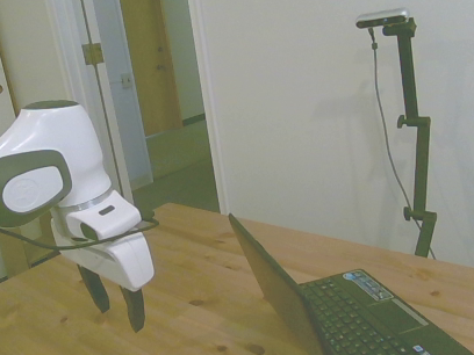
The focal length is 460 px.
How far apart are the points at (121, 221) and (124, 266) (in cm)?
5.8
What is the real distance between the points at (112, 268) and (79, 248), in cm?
7.8
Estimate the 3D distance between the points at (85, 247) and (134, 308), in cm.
11.1
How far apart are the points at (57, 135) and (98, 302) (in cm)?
30.4
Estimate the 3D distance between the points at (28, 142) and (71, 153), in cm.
5.3
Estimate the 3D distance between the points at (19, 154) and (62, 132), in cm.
5.8
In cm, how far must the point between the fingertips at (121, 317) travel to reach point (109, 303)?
4.1
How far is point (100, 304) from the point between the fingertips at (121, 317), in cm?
4.3
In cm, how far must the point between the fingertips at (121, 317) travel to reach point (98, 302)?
4.6
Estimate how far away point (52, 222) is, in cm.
69.1
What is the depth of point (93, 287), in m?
0.708
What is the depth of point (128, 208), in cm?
61.0
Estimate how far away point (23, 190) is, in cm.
51.3
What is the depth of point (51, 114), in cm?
55.3
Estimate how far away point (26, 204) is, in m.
0.516
